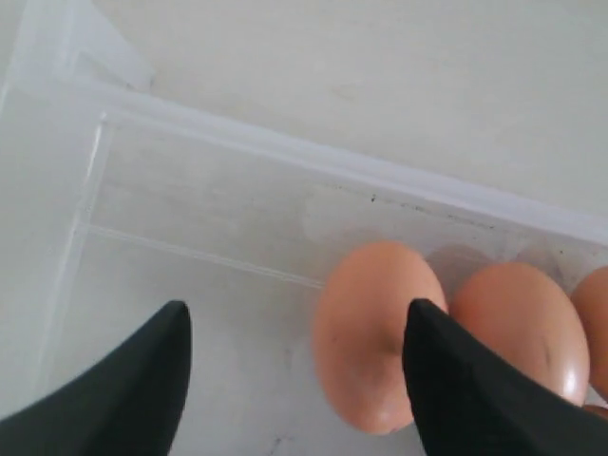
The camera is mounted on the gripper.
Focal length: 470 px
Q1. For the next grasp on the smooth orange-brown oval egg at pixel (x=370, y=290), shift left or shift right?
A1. right

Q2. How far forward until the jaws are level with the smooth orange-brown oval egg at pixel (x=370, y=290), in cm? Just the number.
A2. 1.9

